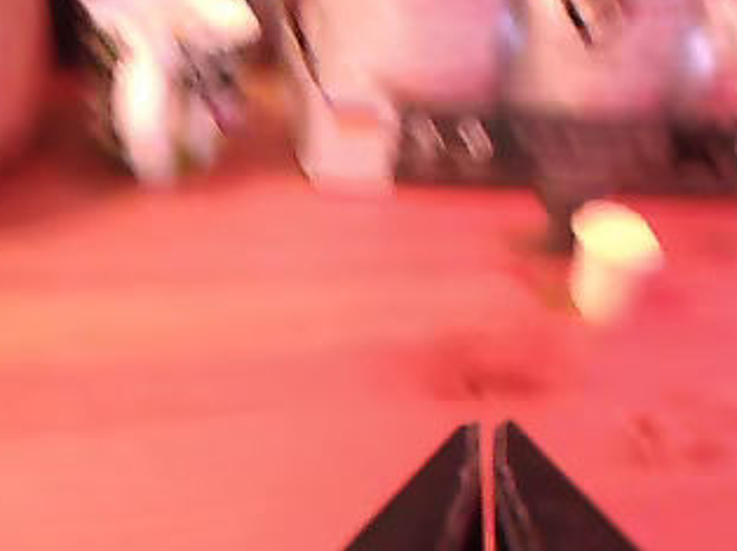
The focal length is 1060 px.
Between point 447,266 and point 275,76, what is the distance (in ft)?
0.769

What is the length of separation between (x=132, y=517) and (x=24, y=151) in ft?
0.868

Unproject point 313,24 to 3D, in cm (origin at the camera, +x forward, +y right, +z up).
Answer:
(54.8, -2.9, 13.1)

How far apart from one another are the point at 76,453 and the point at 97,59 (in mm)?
230

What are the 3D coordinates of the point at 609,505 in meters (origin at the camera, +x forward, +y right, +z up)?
(0.374, 0.085, -0.081)

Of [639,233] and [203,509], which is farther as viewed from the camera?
[639,233]

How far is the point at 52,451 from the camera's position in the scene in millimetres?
368

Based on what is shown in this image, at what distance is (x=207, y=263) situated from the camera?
478mm

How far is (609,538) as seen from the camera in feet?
0.317

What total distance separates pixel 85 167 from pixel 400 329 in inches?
7.70

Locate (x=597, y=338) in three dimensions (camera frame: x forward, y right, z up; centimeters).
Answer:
(46.3, 10.1, -2.8)

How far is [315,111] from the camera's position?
1.731 ft

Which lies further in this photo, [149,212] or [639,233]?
[149,212]

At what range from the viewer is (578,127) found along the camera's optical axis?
0.553 metres

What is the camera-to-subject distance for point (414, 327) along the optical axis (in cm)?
45.3

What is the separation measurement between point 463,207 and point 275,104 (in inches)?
5.88

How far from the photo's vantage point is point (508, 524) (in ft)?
0.340

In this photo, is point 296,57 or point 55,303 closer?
point 55,303

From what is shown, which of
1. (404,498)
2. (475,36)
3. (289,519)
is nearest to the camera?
(404,498)

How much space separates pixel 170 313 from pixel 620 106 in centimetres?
26.3

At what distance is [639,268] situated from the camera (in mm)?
459

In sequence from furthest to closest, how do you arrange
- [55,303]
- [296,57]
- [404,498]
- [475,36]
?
1. [296,57]
2. [475,36]
3. [55,303]
4. [404,498]

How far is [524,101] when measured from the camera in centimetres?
56.1
